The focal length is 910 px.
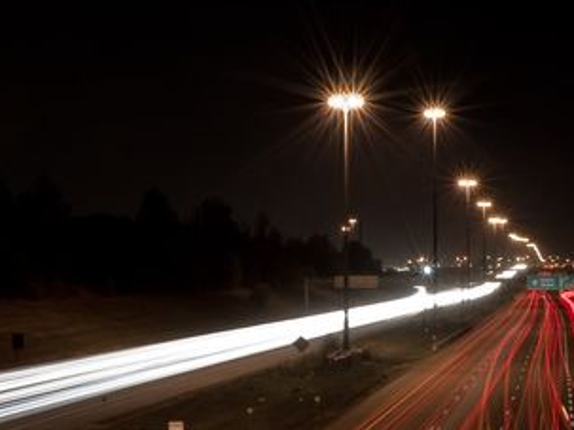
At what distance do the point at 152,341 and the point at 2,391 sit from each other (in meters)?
26.7

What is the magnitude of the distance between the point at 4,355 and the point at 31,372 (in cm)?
935

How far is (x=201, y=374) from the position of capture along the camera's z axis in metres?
41.8

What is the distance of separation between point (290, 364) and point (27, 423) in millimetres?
19459

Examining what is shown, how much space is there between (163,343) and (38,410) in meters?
26.2

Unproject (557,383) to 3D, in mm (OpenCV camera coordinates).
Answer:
(10895, 6894, 38488)

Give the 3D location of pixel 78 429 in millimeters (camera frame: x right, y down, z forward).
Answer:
(-6275, 6469, 26774)

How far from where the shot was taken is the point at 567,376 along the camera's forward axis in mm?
41408

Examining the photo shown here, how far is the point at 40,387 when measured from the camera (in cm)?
3483

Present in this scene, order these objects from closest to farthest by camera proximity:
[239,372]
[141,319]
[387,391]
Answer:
[387,391] < [239,372] < [141,319]

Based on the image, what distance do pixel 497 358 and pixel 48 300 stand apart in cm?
3613

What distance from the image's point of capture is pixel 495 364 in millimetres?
46413

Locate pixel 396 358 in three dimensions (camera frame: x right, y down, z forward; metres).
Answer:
(5.86, 7.83, 50.24)

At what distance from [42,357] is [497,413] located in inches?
1095

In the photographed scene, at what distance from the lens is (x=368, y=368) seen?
145ft

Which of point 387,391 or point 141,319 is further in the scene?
point 141,319

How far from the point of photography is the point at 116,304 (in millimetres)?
71945

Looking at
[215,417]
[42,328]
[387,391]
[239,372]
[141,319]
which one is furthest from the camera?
[141,319]

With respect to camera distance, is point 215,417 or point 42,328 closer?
point 215,417

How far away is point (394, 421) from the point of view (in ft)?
94.3

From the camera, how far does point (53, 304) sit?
2554 inches

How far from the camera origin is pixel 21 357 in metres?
48.4
